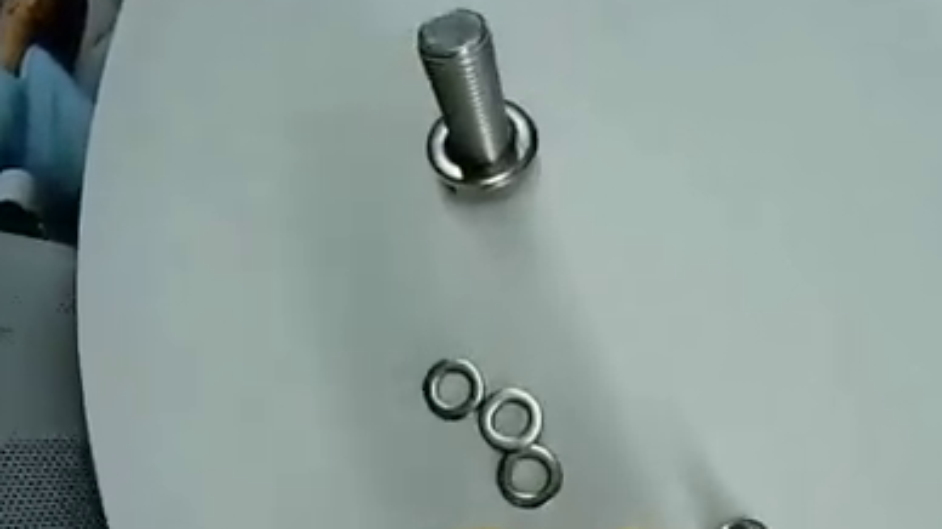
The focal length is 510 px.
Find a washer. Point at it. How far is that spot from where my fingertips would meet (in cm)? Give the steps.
Where the fingertips would meet: pixel (586, 519), depth ≈ 12.8 cm
Washer: pixel (452, 411), depth ≈ 15.2 cm
Ahead = object depth - fingertip depth = 15.2 - 12.8 = 2.4 cm
Right of the fingertips ≈ -3.9 cm
Down from the fingertips ≈ -2.4 cm
Distance = √(ahead² + right² + down²) = √(2.4² + (-3.9)² + (-2.4)²) = 5.2 cm
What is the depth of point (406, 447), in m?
0.15
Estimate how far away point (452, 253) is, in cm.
16.9
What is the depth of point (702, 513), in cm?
13.9
